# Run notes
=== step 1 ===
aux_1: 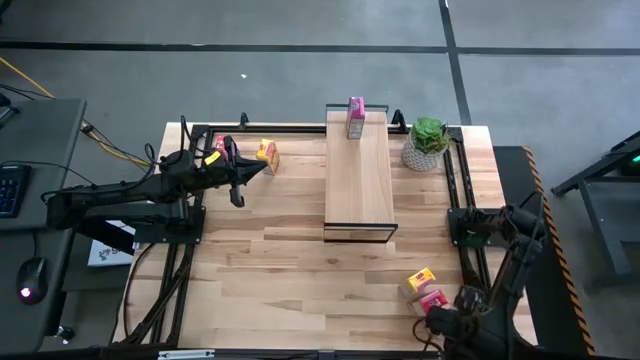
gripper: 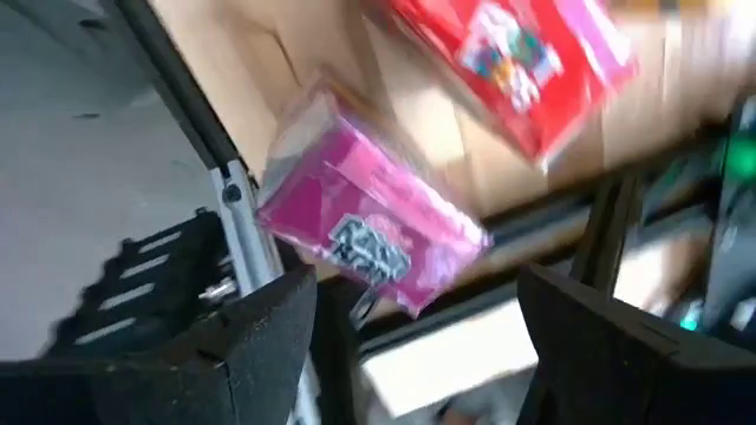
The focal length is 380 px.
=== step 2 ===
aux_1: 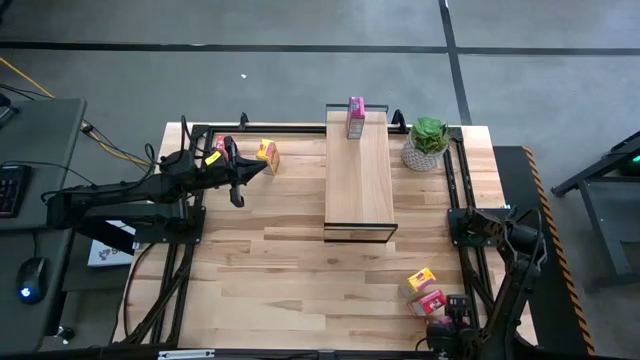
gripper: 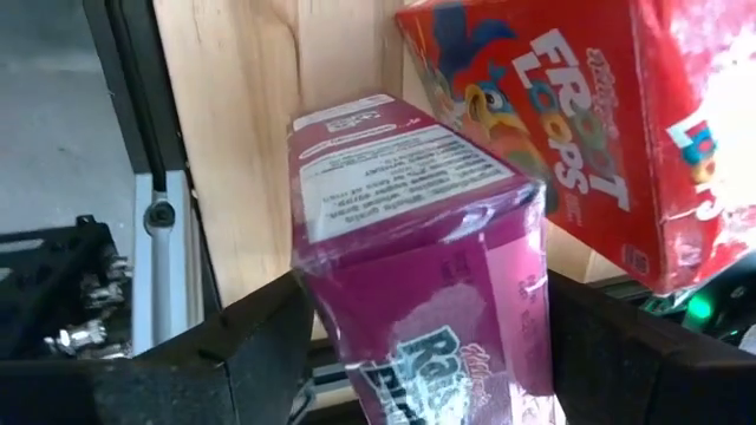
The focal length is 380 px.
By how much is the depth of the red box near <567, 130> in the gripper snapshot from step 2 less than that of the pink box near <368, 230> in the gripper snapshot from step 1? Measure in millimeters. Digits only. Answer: 26
